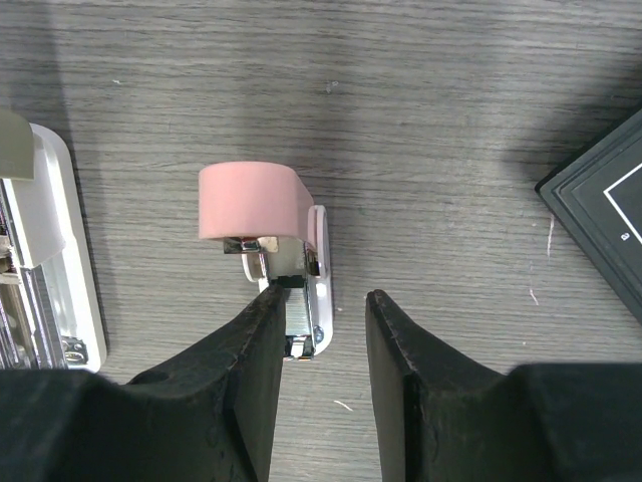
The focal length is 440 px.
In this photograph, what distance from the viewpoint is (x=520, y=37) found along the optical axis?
13.6 cm

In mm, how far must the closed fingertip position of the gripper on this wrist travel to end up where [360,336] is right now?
42

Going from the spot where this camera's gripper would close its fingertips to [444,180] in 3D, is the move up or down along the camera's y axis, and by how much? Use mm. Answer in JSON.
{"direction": "up", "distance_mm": 42}

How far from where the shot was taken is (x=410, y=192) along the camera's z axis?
0.157 meters

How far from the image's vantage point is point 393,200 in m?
0.158

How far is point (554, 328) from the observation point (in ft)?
0.575

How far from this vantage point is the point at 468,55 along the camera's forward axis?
13.9 cm

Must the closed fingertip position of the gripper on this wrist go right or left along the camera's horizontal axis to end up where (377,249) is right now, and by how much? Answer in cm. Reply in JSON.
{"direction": "right", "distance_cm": 2.1}

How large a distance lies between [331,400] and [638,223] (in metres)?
0.138

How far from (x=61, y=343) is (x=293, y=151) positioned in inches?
4.59

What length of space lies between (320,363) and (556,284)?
102 mm

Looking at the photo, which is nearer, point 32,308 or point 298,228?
point 298,228

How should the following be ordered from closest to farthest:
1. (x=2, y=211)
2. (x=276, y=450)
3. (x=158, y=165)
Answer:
(x=2, y=211)
(x=158, y=165)
(x=276, y=450)

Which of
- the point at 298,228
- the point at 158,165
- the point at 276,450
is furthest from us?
the point at 276,450

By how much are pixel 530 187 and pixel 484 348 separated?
0.071 m

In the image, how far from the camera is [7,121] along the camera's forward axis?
12.8 cm

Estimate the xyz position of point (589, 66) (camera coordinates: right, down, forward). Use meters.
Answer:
(0.087, -0.056, 0.137)

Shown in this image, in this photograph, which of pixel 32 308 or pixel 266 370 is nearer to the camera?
pixel 266 370

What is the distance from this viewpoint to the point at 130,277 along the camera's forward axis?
177mm

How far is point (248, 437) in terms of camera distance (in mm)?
81

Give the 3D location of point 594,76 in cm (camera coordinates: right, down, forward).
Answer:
(8.9, -5.4, 13.8)

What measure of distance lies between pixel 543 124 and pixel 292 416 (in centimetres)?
16.0

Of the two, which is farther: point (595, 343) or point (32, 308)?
point (595, 343)

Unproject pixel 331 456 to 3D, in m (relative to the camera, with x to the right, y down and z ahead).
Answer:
(0.005, 0.105, 0.209)

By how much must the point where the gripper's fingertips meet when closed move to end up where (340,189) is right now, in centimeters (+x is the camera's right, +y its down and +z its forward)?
(0.6, -3.9, 0.9)

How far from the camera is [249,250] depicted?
140mm

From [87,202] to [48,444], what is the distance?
0.505ft
